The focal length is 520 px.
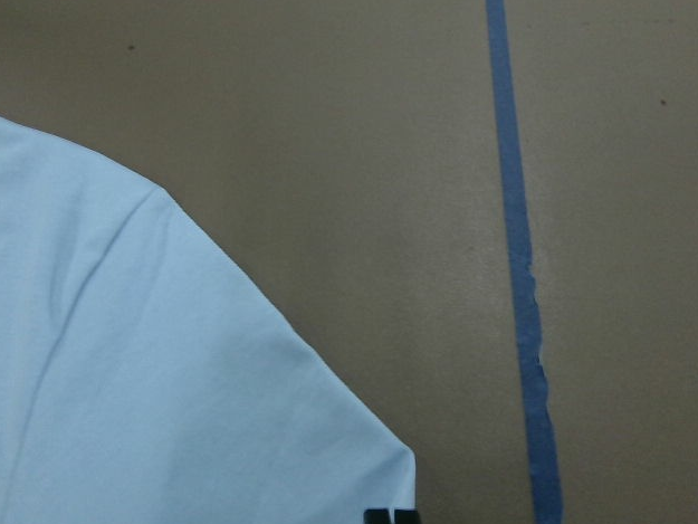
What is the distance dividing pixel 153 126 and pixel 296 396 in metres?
0.171

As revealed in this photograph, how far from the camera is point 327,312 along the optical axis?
0.221 m

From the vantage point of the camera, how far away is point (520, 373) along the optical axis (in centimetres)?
20.1

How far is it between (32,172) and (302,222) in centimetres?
15.1

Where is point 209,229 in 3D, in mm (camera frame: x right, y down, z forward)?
(-67, -16, 247)

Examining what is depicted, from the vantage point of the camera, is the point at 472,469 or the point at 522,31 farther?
the point at 522,31

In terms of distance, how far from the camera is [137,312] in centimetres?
22.9

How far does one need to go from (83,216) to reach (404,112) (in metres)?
0.170

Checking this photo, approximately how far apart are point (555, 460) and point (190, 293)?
16.3cm

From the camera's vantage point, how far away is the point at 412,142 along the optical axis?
0.848 ft

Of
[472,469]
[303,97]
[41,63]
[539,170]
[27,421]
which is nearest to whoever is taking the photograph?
[472,469]

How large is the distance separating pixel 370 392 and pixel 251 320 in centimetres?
6.0

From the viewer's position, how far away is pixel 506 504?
181 millimetres

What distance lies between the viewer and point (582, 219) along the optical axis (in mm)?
229

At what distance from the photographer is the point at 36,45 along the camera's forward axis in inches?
12.73

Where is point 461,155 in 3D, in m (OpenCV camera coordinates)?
(0.055, -0.052, 0.252)

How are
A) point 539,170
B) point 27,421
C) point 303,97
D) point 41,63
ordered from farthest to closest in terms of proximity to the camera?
point 41,63 > point 303,97 > point 539,170 > point 27,421

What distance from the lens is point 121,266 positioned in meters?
0.240

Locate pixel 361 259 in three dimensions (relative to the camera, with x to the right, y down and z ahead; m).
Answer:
(0.005, -0.001, 0.231)

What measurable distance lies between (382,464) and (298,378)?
4.6 cm

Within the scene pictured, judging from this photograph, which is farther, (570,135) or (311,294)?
(570,135)

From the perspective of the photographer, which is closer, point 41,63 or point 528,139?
point 528,139

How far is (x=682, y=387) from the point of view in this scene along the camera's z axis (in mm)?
193
